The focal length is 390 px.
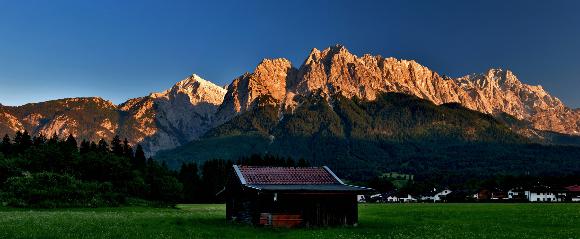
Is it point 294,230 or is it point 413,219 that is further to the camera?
point 413,219

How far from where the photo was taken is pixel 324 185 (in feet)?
112

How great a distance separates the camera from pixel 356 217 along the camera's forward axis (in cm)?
3213

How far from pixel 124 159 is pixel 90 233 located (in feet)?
193

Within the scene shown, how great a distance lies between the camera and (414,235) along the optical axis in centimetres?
2492

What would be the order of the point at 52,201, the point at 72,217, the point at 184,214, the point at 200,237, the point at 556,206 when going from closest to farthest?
1. the point at 200,237
2. the point at 72,217
3. the point at 184,214
4. the point at 52,201
5. the point at 556,206

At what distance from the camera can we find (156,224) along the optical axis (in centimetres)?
3126

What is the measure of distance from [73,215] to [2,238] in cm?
1999

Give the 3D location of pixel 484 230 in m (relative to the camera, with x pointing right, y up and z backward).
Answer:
(13.98, -7.95, -28.00)

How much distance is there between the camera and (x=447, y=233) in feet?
84.3

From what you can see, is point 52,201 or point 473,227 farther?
point 52,201

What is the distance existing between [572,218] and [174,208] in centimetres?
5878

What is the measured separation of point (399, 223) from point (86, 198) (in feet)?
161

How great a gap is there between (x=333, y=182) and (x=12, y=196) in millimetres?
48424

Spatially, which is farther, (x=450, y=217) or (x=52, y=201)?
(x=52, y=201)

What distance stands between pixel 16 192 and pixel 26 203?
152 inches

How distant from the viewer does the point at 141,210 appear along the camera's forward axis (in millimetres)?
57613

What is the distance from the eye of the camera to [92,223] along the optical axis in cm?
3093

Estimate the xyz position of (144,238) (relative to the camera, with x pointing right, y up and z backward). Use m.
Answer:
(-8.53, -6.96, -22.46)

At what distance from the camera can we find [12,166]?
6822 centimetres

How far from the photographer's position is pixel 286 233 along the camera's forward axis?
26.0m

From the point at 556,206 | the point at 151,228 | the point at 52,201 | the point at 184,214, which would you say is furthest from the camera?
the point at 556,206

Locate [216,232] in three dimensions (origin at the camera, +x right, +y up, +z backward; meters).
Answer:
(-5.00, -7.68, -26.14)
